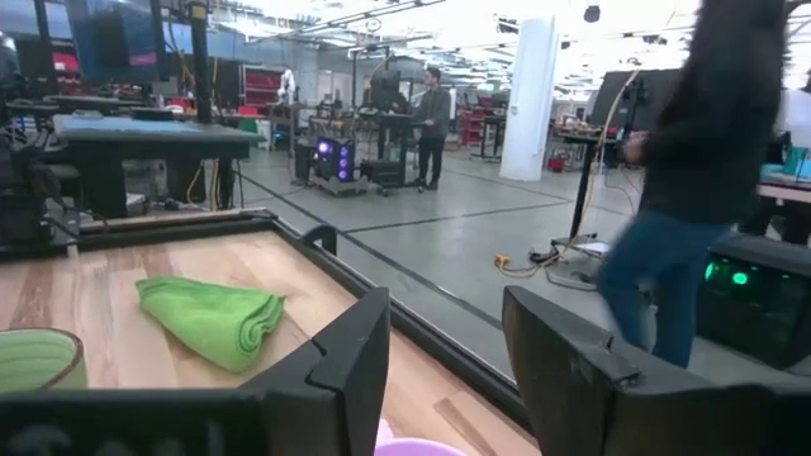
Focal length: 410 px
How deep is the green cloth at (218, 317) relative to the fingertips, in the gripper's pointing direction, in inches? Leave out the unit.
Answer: 10.4
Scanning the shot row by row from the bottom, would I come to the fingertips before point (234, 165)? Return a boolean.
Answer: True
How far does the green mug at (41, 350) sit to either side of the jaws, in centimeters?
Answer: 23.2 left
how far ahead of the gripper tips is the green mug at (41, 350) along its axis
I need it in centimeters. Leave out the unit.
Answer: 10.9
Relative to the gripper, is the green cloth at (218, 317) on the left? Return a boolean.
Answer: True
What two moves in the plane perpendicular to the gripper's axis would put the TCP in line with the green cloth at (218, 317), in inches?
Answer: 8.0 left, 6.9 down
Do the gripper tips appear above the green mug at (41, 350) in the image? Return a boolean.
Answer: True
